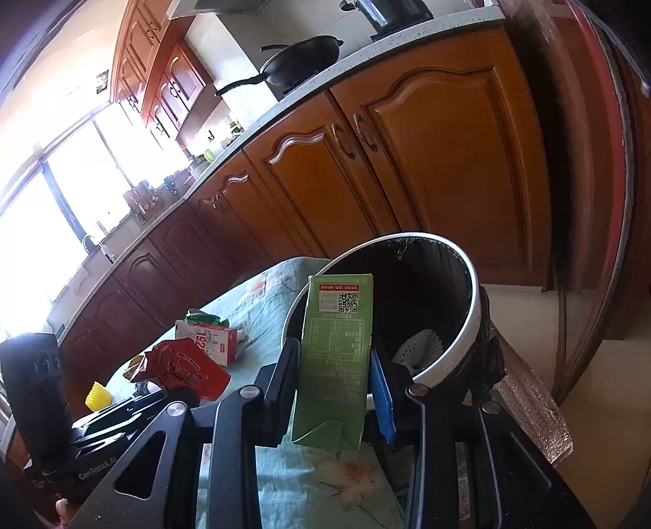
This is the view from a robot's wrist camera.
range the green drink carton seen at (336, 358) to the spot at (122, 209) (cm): 229.0
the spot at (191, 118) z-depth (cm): 129.5
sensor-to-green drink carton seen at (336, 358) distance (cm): 10.8
